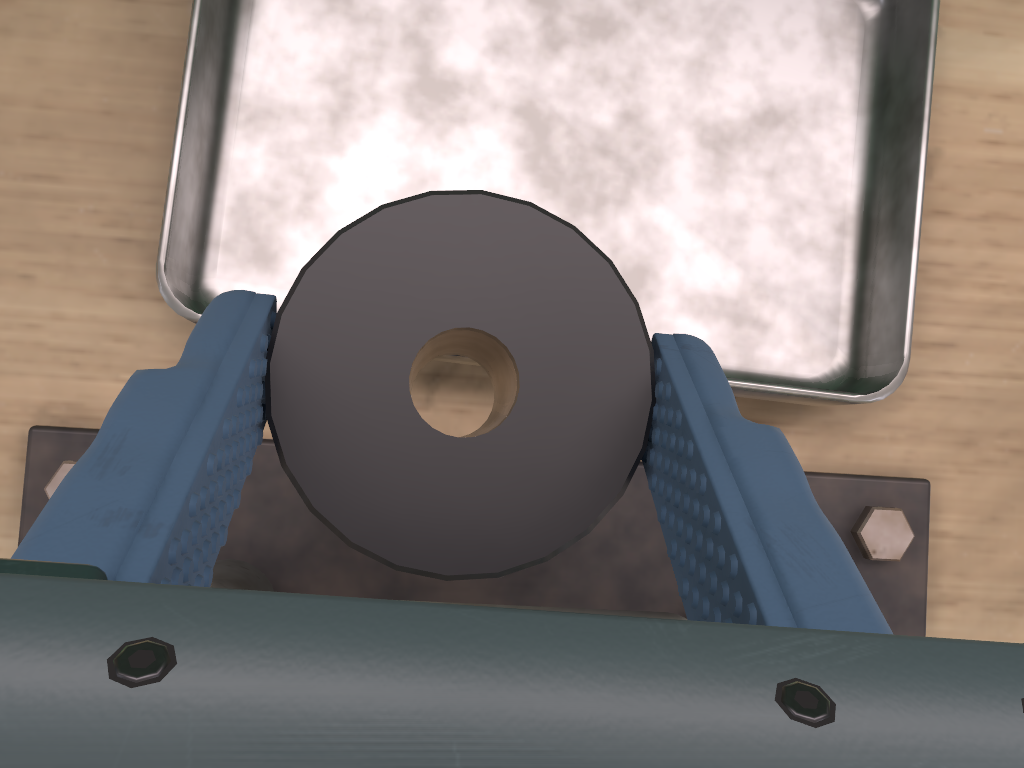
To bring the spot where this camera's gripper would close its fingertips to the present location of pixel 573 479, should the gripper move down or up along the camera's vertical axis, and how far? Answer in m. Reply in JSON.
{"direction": "down", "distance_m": 0.019}

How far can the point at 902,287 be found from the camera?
0.920 ft

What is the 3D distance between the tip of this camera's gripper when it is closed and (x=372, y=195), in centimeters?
14.7

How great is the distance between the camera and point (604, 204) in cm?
30.2

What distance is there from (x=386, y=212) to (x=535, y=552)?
6.0 centimetres

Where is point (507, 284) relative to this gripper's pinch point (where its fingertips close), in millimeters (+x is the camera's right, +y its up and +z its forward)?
(8, 13, -12)

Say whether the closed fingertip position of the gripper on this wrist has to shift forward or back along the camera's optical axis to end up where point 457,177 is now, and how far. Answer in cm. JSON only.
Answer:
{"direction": "forward", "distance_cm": 13.4}

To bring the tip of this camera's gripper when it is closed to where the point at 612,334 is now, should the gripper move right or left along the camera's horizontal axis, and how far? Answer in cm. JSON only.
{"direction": "right", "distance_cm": 2.5}

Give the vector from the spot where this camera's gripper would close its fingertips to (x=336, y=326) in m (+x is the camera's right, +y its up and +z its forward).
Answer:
(-0.019, 0.006, -0.015)

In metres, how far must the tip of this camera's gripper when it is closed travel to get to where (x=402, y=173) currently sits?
0.150

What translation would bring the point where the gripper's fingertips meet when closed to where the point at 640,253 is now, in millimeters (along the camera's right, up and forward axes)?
(51, 39, 139)

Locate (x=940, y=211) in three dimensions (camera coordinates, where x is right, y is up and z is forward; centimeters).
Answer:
(14.6, 5.9, 31.7)

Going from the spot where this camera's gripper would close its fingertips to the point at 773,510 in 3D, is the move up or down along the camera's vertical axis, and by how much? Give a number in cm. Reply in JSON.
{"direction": "down", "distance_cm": 2.0}

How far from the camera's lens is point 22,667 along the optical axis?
6.6 centimetres

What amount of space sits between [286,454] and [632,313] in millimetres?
60

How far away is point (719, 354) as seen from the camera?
0.303 meters

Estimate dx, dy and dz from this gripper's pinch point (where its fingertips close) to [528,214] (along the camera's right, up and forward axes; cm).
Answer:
(1.1, 2.4, -1.1)

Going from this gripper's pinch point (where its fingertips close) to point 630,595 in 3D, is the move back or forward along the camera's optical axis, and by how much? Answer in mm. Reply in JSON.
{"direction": "forward", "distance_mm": 123}

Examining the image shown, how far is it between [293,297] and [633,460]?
6.1cm

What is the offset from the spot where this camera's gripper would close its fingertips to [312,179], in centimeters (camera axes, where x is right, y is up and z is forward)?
(-5.4, 6.1, 13.0)
